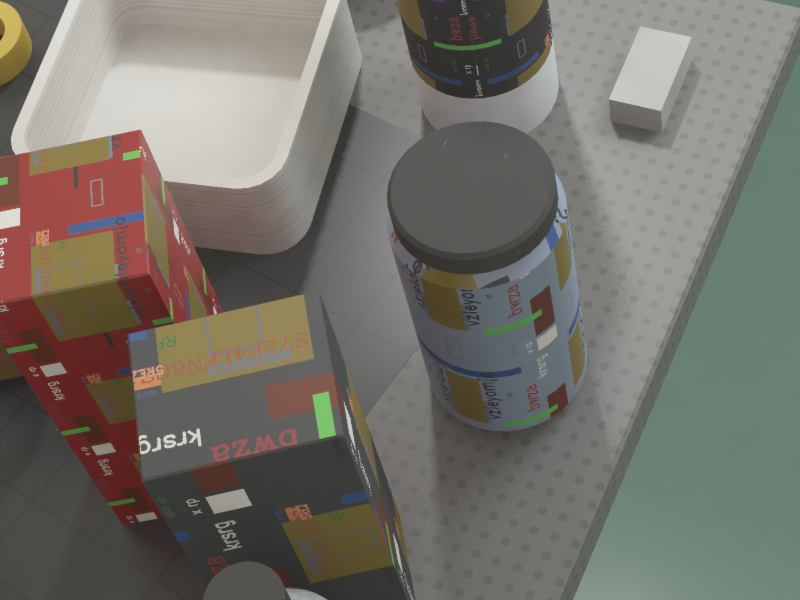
Question: Compute the norm of the vector from the bin near (x=207, y=104) to the block near (x=650, y=79).
Answer: about 24.7 centimetres

Question: From the camera, how far is the block near (x=650, y=79)?
Answer: about 94.3 centimetres

Question: The box near (x=266, y=451) is how far from the camera?
Answer: about 64.9 centimetres

Question: What depth does the camera see the bin near (x=207, y=104) at?
Answer: about 100.2 centimetres

Question: Is distance camera to the jar near (x=489, y=273) smaller than 200 centimetres? (Y/N)
Answer: Y

Question: From where the camera sits, does point (x=231, y=77) lie nearer than point (x=699, y=362)? (Y/N)
Answer: Y

